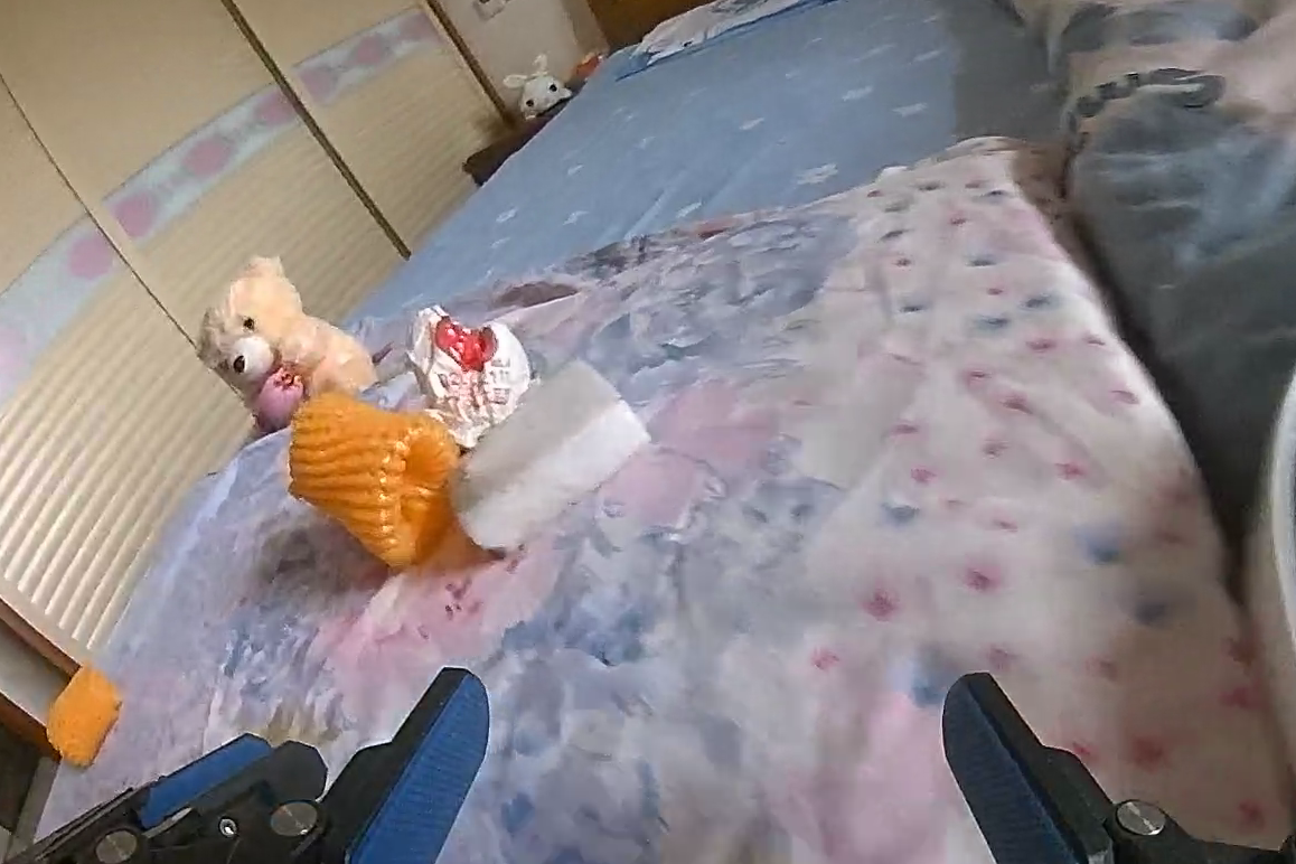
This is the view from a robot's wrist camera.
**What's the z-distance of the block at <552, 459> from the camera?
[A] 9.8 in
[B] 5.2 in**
[A] 9.8 in

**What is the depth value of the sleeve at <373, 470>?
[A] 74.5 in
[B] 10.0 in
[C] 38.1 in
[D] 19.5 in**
[B] 10.0 in

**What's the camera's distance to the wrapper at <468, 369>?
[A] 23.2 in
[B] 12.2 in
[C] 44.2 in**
[B] 12.2 in

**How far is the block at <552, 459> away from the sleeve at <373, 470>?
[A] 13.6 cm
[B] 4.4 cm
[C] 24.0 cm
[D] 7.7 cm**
[D] 7.7 cm

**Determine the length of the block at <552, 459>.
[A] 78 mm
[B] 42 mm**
[A] 78 mm

